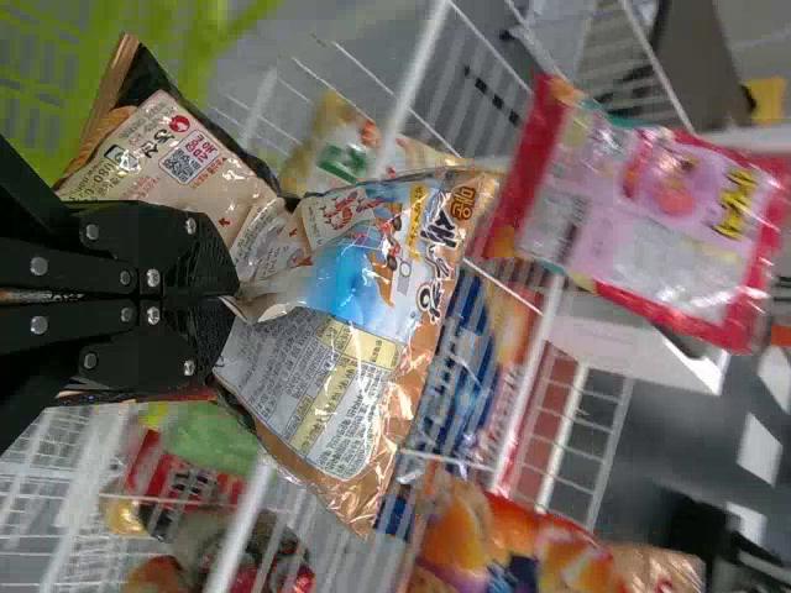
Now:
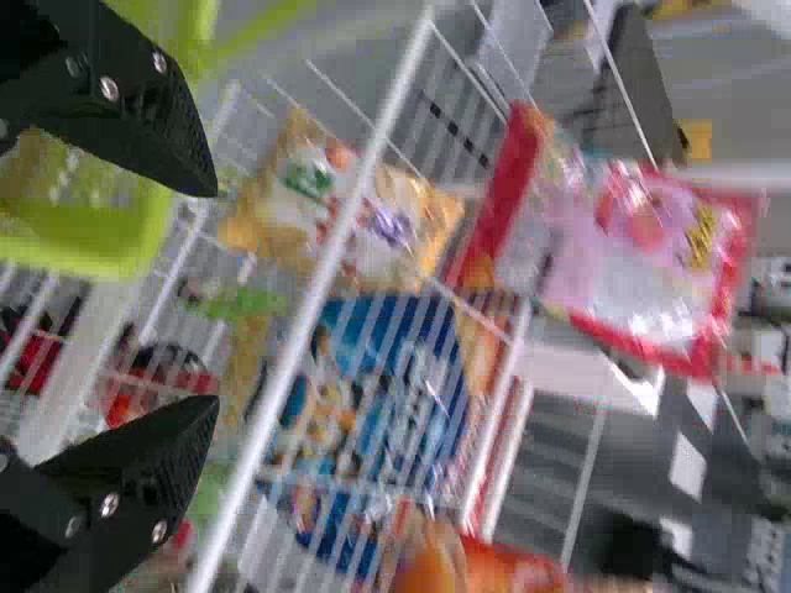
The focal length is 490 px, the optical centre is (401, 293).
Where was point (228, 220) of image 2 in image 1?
hidden
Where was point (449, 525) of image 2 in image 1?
[474, 485]
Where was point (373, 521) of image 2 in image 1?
[407, 483]
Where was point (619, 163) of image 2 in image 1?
[648, 130]
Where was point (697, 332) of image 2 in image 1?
[731, 300]
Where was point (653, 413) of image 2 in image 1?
[715, 391]
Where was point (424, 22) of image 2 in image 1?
[441, 0]
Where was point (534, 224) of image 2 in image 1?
[558, 195]
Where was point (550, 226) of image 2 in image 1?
[575, 197]
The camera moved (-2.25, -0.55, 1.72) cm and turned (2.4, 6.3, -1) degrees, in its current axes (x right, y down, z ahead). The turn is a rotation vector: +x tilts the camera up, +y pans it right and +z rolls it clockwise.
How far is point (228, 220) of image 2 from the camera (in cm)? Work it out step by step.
Match in image 1: hidden, so can't triangulate
Estimated depth ≈ 54.4 cm
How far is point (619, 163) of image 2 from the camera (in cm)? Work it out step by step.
Match in image 1: (648, 130)
Lens distortion: small
Without the rotation = (648, 130) rotated by (-2.4, -6.3, 1) degrees = (584, 163)
Parallax in x = 584 - 619 = -35 px
Pixels from centre = 584 - 401 = 183 px
Depth = (focal length * move right - pixels from centre * move ahead) / parallax = (490 * (-2.25) - 183 * 1.72) / (-35) = (-1102.5 - 314.76) / (-35) = -1417.26 / (-35) = 40.5 cm
